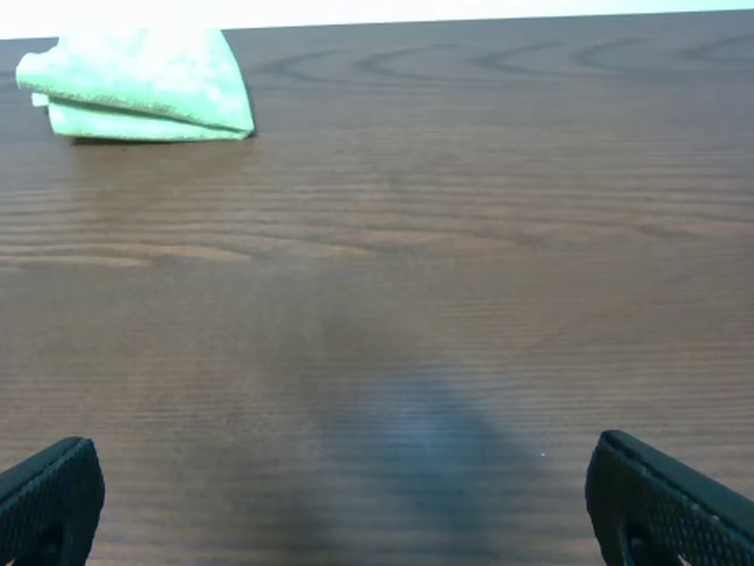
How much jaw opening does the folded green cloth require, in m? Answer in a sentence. In reality, the folded green cloth is 0.081 m wide.
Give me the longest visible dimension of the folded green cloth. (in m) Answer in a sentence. The estimated length of the folded green cloth is 0.153 m.
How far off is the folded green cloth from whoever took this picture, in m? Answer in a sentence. In camera coordinates, the folded green cloth has a depth of 0.378 m.
